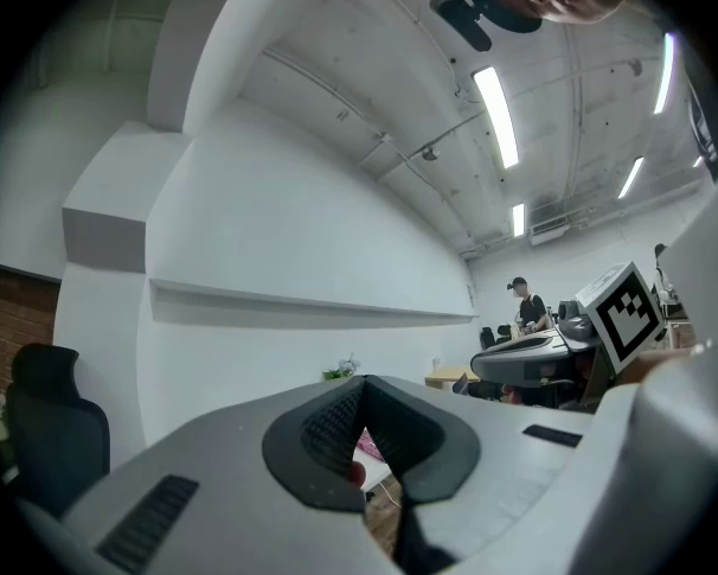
The point at column 232, row 275 and the point at column 420, row 342: which of them is farther from the lens?

That's the point at column 420, row 342.

distance camera the point at column 346, row 224

The point at column 346, row 224 sits about 131 centimeters away.

Work out how far the point at column 450, row 328 is from the camera's viewpoint.

I'd estimate 254 centimeters.

For this image, determine the depth of the point at column 461, row 273.

Approximately 331 centimeters.

Measure the straight-line distance from the point at column 232, row 275 to the point at column 420, row 342.

Best guess: 179 centimeters.

What's the z-distance of the point at column 383, row 365 from the camera?

Around 137 centimeters.

Less than 60 centimeters from the camera: is that where the point at column 318, row 168 is? Return a boolean.

False

